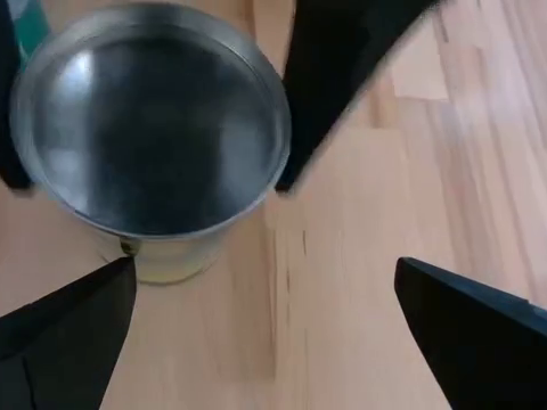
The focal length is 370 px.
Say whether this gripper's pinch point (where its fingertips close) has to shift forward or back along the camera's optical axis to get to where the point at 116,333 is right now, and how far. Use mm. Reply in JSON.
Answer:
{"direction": "back", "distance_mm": 21}

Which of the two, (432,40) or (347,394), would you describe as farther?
(432,40)

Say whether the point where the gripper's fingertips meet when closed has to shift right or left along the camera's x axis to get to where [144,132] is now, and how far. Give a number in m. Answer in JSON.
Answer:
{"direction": "left", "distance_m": 0.028}

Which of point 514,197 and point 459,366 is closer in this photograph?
point 459,366

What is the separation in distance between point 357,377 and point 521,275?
0.412 feet

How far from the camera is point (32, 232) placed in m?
0.158

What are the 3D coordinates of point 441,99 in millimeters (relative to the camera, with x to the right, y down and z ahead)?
(112, -71, 262)

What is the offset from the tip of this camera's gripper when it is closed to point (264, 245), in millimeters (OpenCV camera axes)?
(-4, 1, 81)

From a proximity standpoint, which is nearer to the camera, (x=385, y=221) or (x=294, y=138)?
(x=294, y=138)

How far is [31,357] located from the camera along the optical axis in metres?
0.056

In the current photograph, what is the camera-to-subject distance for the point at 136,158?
8.0 centimetres

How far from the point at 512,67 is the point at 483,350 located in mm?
286

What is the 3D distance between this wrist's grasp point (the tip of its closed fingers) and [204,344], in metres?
0.079

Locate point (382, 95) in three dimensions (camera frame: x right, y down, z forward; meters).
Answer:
(0.069, -0.071, 0.247)

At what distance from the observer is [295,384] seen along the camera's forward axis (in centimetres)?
17.4

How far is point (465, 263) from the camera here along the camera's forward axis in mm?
225

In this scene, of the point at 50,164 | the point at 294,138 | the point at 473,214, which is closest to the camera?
the point at 50,164

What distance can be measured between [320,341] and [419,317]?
0.309ft

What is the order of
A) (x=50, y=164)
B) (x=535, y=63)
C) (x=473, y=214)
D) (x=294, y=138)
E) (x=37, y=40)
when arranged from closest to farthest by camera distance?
(x=50, y=164) → (x=294, y=138) → (x=37, y=40) → (x=473, y=214) → (x=535, y=63)

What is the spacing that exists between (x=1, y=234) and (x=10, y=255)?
0.011 m

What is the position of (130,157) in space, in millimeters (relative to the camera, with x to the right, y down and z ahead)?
(-32, -11, 79)

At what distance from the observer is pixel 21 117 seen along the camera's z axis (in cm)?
7.3

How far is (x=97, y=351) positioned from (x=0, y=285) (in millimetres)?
105

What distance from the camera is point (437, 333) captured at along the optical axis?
9.3 centimetres

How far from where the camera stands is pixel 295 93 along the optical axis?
0.094 metres

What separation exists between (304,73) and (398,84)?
0.611 feet

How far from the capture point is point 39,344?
0.058m
